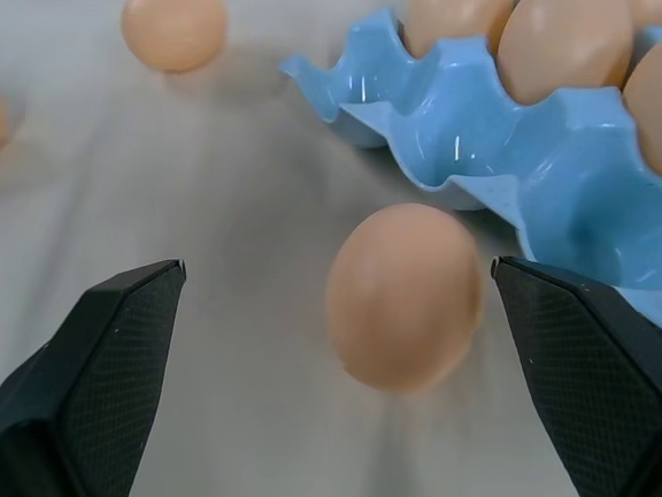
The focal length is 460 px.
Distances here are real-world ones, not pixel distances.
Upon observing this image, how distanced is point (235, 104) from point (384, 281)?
0.129 m

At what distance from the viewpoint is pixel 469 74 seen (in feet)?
0.503

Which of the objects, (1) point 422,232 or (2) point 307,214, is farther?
(2) point 307,214

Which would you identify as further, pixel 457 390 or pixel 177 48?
pixel 177 48

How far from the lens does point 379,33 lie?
17.6 cm

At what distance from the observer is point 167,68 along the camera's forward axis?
7.98 inches

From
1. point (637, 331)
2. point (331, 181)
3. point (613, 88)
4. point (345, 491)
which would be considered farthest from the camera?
point (331, 181)

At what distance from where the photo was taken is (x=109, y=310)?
0.068 m

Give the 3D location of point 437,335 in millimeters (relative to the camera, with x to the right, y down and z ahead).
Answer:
(23, 19, 102)

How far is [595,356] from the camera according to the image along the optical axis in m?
0.068

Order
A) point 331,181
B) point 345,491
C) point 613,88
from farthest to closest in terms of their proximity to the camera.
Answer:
point 331,181, point 613,88, point 345,491

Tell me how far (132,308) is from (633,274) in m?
0.132

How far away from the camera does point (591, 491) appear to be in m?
0.070

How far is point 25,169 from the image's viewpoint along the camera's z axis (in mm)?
178

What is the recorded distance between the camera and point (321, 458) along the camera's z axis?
109 mm

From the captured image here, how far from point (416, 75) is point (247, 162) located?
7.0 cm

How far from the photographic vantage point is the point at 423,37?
0.171m

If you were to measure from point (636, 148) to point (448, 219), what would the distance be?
2.40 inches

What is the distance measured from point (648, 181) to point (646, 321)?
7.5 cm

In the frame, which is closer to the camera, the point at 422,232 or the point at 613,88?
the point at 422,232

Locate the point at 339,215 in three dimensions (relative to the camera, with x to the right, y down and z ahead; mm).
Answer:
(3, -11, 155)

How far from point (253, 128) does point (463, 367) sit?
0.403 feet

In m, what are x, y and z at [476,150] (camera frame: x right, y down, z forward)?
(0.049, -0.033, 0.153)
